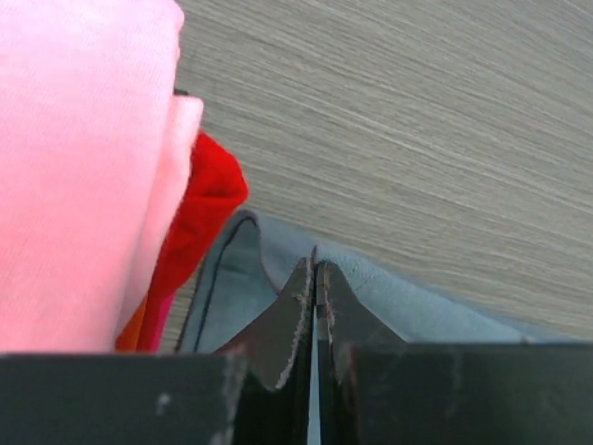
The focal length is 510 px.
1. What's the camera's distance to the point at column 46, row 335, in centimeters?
8.9cm.
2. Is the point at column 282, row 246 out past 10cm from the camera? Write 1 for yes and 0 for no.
1
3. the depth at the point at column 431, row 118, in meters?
0.295m.
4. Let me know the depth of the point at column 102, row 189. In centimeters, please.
9.9cm.
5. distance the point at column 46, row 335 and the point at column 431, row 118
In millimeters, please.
253mm.
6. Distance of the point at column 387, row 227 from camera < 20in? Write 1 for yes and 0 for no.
1
